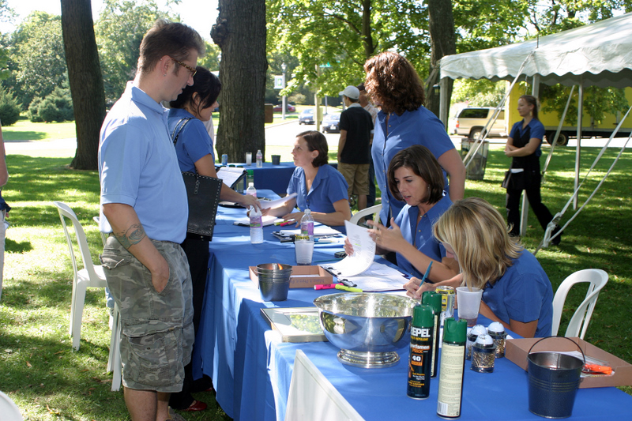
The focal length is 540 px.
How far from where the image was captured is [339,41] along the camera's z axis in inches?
656

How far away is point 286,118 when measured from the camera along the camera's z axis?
141ft

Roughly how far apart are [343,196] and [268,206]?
507 millimetres

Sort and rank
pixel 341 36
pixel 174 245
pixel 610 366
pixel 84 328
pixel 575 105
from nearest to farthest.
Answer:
pixel 610 366, pixel 174 245, pixel 84 328, pixel 341 36, pixel 575 105

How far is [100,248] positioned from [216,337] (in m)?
3.73

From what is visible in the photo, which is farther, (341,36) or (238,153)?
(341,36)

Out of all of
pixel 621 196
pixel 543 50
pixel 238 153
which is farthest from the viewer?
pixel 621 196

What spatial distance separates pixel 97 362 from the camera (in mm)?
3270

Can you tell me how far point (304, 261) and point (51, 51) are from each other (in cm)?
4853

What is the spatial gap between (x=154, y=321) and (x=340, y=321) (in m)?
0.83

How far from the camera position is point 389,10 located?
15.9 meters

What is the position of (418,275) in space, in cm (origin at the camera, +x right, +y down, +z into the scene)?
(49, 31, 259)

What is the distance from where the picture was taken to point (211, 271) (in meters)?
2.81

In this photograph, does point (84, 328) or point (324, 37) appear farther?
point (324, 37)

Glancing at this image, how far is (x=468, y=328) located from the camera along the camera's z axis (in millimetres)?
1636

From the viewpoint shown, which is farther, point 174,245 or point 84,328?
point 84,328

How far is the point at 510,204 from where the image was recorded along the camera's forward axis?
6305 millimetres

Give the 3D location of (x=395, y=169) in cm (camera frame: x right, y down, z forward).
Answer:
(38, -20, 259)

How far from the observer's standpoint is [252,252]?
2.84 metres

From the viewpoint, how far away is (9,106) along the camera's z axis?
30109mm

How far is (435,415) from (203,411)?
5.79ft

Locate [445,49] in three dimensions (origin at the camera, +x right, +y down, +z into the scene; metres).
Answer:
(2.20, -2.73, 9.14)

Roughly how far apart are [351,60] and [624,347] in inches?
596
